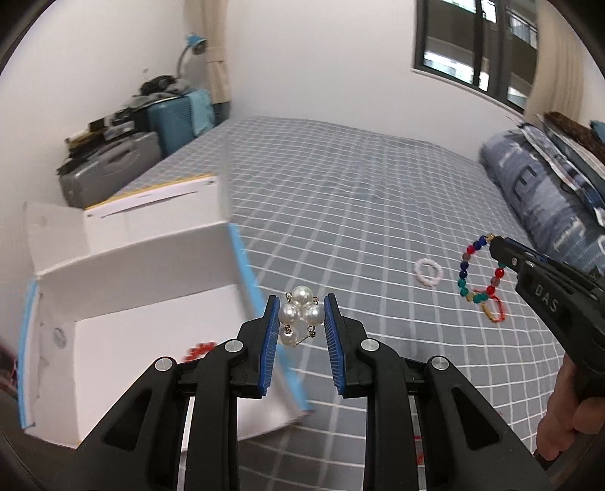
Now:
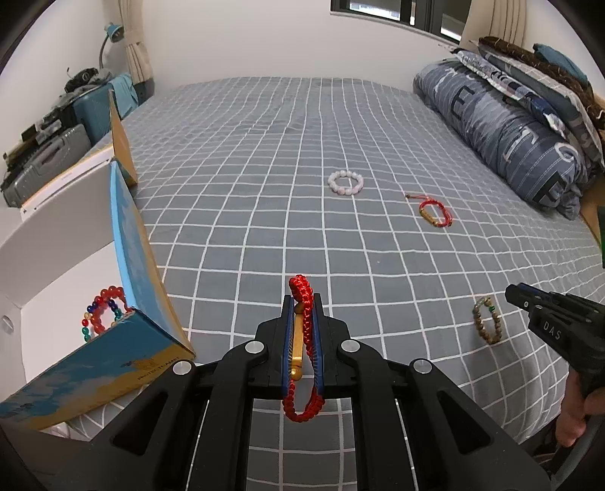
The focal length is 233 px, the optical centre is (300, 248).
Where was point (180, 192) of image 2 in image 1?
[279, 253]
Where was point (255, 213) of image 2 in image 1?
[354, 294]
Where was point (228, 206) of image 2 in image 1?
[328, 282]
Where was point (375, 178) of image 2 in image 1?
[450, 268]
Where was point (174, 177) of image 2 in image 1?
[268, 232]
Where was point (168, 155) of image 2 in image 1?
[255, 199]
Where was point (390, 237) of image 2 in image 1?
[459, 331]
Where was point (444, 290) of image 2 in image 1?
[490, 379]
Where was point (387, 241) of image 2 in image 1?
[457, 335]
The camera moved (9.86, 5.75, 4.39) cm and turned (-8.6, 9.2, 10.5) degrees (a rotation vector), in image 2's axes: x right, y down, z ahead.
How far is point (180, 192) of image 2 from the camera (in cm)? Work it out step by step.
In image 1: (279, 253)
Lens distortion: too large to triangulate
Depth ~ 36.0 cm
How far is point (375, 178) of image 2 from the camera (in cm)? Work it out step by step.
In image 1: (450, 268)
Lens distortion: too large to triangulate
Depth ~ 41.4 cm
